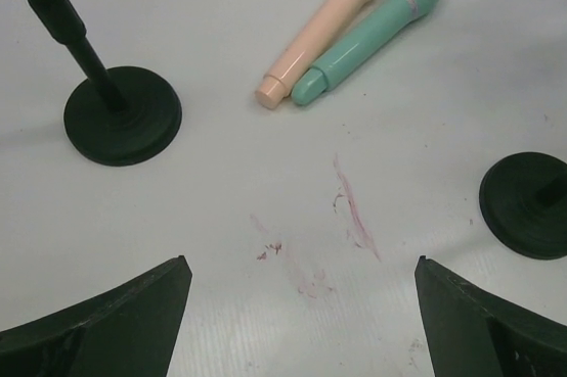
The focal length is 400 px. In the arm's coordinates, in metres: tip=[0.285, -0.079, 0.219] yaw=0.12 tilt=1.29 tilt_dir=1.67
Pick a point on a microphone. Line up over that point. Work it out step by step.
Microphone: pixel (124, 112)
Where the gripper would land: (298, 339)
Error right in the image ≈ -0.171 m
Error up in the image ≈ 0.207 m
Image right, in the arm's axes = (cos(yaw), sin(yaw)) = (cos(0.12), sin(0.12)) = (0.993, 0.120)
Image up, in the arm's axes = (-sin(yaw), cos(yaw)) = (-0.120, 0.993)
Move = error right × image right + error up × image up = -0.171 × (0.993, 0.120) + 0.207 × (-0.120, 0.993) = (-0.195, 0.185) m
Target = tip + move = (0.285, -0.079) + (-0.195, 0.185) = (0.090, 0.106) m
Distance to move = √((-0.195)² + 0.185²) = 0.269 m
Lined up to begin with (within 0.02 m)? 0.269 ≥ 0.02, so no
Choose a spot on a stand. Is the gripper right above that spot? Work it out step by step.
Stand: pixel (537, 206)
Where the gripper would land: (298, 339)
Error right in the image ≈ 0.223 m
Error up in the image ≈ 0.117 m
Image right, in the arm's axes = (cos(yaw), sin(yaw)) = (cos(0.12), sin(0.12)) = (0.993, 0.120)
Image up, in the arm's axes = (-sin(yaw), cos(yaw)) = (-0.120, 0.993)
Move = error right × image right + error up × image up = 0.223 × (0.993, 0.120) + 0.117 × (-0.120, 0.993) = (0.207, 0.143) m
Target = tip + move = (0.285, -0.079) + (0.207, 0.143) = (0.492, 0.064) m
Distance to move = √(0.207² + 0.143²) = 0.252 m
Lined up (within 0.02 m)? 0.252 ≥ 0.02, so no
